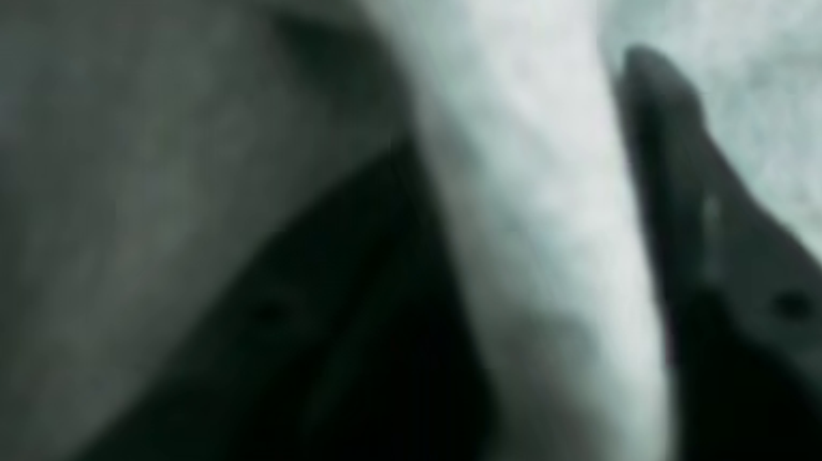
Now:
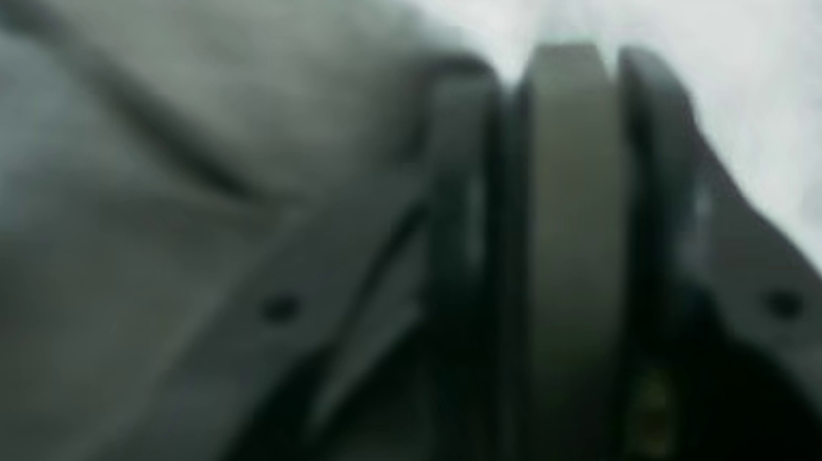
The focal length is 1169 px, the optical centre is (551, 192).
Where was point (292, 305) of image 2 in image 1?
on the gripper
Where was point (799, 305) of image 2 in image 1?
on the gripper
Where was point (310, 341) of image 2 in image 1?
on the gripper
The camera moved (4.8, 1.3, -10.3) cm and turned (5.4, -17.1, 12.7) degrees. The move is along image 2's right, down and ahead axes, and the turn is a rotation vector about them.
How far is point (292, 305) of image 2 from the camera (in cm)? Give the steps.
Same point in image 1: it moves with the camera, so can't triangulate
Estimated depth: about 8.6 cm
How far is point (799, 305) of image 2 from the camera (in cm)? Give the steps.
Same point in image 1: it moves with the camera, so can't triangulate
Estimated depth: about 8.7 cm
